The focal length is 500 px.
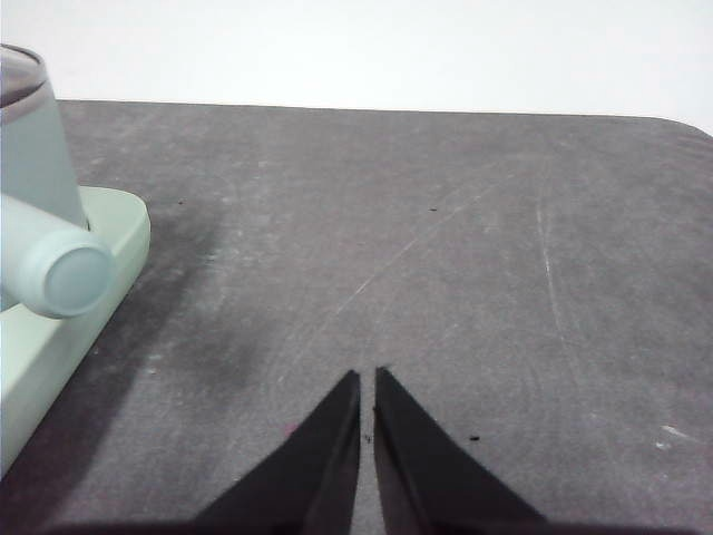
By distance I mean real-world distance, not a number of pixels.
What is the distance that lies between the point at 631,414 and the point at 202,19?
631 millimetres

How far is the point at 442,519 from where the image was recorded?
2.58 inches

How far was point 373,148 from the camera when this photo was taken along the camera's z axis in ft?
1.852

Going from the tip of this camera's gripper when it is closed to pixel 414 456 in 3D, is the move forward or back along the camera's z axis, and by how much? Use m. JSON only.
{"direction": "back", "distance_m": 0.042}

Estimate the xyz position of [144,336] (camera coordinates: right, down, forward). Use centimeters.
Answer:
(-13.2, 4.2, 30.1)

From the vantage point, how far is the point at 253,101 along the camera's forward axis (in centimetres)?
67.9

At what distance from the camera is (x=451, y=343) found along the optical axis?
305 mm

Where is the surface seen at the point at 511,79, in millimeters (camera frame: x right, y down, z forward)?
(192, -244, 661)

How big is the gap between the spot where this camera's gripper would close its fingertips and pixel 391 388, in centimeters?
1.6

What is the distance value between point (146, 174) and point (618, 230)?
1.422 ft

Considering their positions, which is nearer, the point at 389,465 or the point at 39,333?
the point at 389,465

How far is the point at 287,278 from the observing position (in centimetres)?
35.4

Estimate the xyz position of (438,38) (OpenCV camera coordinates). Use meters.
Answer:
(0.092, -0.288, 0.638)

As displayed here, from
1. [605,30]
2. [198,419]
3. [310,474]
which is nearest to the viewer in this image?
[310,474]

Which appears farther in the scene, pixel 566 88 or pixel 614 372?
pixel 566 88

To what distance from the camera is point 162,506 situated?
0.216 meters

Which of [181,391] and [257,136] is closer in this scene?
[181,391]

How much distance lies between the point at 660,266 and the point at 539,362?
6.33 inches

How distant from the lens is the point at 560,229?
1.400 ft

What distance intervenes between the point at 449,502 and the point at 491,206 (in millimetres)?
410

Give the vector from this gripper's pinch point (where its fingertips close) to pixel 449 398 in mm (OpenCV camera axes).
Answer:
(44, 42, 147)

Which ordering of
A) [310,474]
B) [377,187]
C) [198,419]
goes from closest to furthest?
[310,474], [198,419], [377,187]

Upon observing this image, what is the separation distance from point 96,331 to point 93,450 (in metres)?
0.063

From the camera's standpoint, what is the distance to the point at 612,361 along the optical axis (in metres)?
0.297

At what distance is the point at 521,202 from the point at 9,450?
412mm

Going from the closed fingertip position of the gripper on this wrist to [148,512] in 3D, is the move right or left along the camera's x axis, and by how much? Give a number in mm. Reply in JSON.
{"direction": "left", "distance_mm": 93}

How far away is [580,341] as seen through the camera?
1.018 ft
